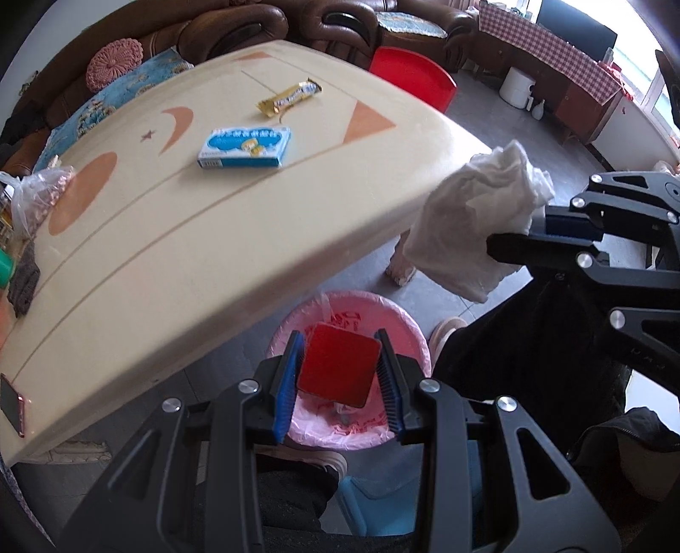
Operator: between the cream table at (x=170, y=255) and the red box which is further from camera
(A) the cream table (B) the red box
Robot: (A)
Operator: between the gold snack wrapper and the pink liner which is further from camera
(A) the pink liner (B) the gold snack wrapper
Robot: (A)
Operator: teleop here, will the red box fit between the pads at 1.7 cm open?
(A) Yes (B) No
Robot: (B)
